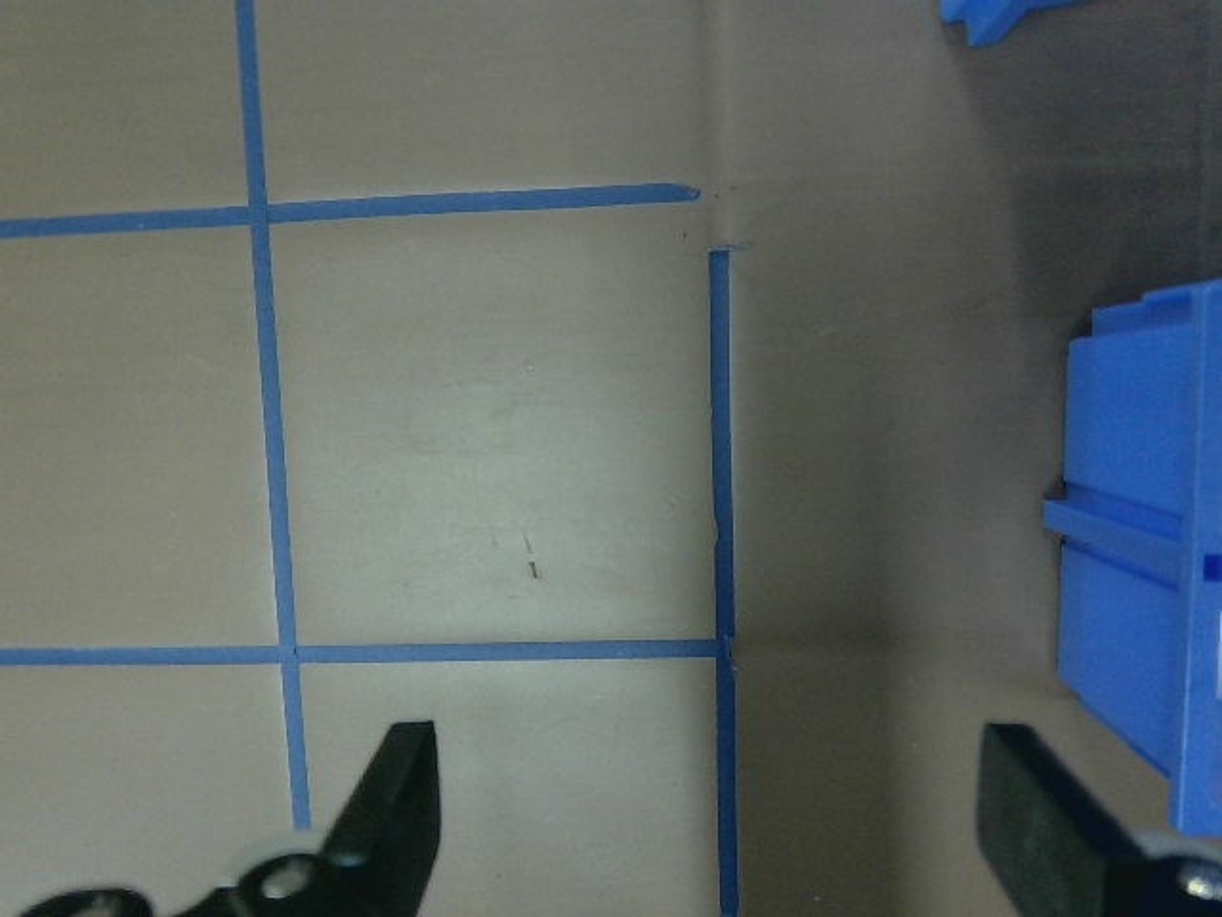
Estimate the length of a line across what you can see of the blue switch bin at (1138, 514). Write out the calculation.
Real span ≈ 19.3 cm
Edge pixels: (1133, 304), (1133, 746)
Span in pixels = 746 - 304 = 442 px
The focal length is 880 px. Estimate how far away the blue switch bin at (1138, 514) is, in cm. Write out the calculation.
Distance = focal length · real span / span in pixels = 880 · 19.3 / 442 = 38.4 cm
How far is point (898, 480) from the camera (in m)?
0.456
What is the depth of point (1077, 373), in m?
0.431
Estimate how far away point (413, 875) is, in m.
0.128
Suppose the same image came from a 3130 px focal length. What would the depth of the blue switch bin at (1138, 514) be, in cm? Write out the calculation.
Distance = focal length · real span / span in pixels = 3130 · 19.3 / 442 = 136.7 cm
